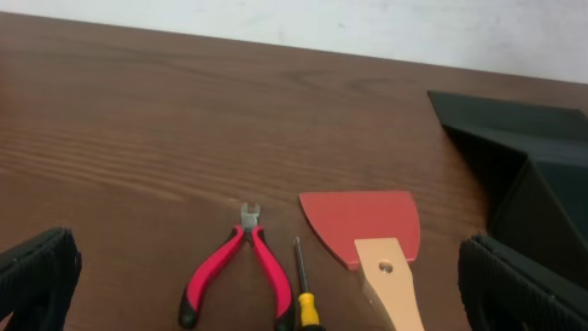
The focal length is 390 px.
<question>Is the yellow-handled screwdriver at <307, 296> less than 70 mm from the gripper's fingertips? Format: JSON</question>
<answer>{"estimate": false}</answer>
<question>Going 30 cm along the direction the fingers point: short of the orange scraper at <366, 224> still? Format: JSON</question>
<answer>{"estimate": false}</answer>
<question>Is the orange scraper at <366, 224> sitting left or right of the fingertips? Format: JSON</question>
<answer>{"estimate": "right"}</answer>
